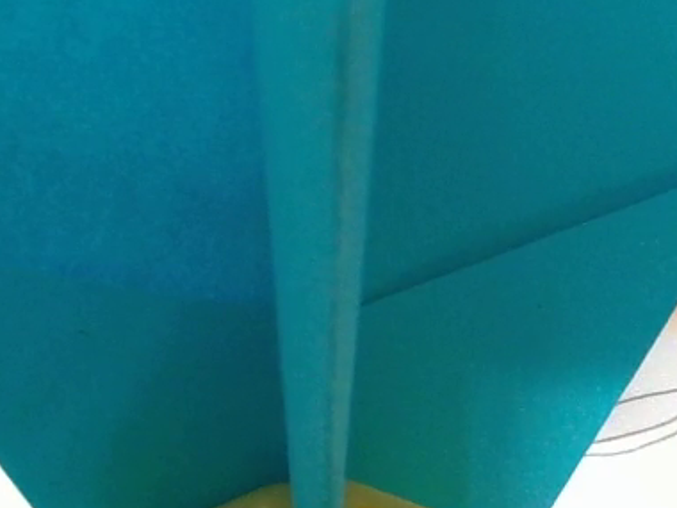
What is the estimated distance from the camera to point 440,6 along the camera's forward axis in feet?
0.235

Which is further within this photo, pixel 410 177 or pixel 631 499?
pixel 631 499

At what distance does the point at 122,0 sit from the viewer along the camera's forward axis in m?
0.065

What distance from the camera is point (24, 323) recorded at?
0.066 meters

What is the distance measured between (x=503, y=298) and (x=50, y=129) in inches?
1.97

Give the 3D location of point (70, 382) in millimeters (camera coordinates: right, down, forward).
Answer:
(-27, 13, 69)

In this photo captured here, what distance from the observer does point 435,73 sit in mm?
72

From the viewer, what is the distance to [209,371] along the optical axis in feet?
0.236

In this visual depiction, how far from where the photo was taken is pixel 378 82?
7.0 cm

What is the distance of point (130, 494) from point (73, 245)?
0.031 meters

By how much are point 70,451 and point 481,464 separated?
49 mm

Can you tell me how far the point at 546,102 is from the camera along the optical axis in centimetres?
7.5

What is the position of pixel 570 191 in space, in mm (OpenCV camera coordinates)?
(25, -7, 77)

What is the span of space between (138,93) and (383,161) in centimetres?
2.5

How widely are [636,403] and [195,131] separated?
7.3 centimetres

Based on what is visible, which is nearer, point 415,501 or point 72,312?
point 72,312

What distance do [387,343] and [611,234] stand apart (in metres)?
0.028

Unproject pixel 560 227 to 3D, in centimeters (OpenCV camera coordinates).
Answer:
(2.4, -0.3, 7.7)

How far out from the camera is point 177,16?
6.6 cm

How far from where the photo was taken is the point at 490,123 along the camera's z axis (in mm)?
74

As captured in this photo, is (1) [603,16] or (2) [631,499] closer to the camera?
(1) [603,16]
